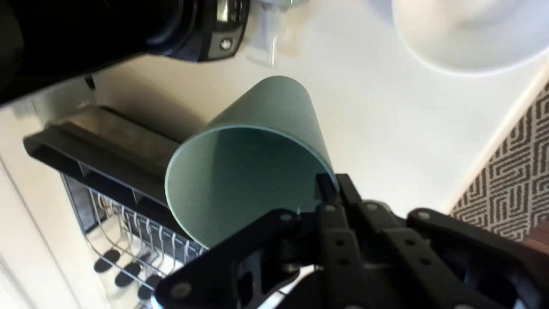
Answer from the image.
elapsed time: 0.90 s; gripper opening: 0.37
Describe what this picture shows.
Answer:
A black gripper is at the rim of a blue-green cup on a white surface, with a white bowl, a wire rack and a patterned rug around it.
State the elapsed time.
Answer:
0.90 s
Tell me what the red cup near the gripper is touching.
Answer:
The cup is blue-green, not red; the black gripper is at its rim.
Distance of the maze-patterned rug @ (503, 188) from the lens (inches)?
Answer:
48.9 in
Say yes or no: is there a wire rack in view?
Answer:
Yes, there is.
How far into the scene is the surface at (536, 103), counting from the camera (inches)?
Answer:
41.2 in
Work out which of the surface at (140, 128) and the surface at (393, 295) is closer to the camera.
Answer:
The surface at (393, 295)
